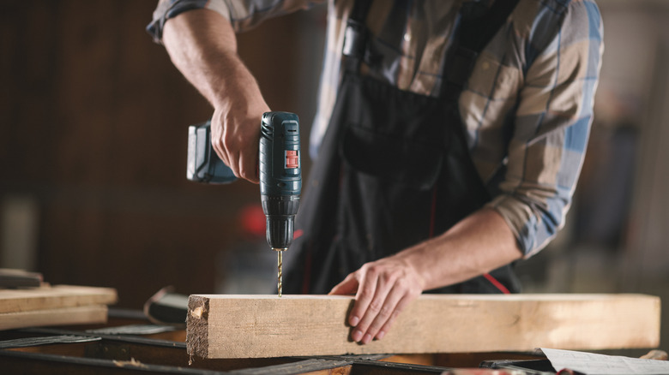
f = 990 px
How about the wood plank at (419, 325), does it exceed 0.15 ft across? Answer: yep
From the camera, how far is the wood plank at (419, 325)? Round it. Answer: 5 ft
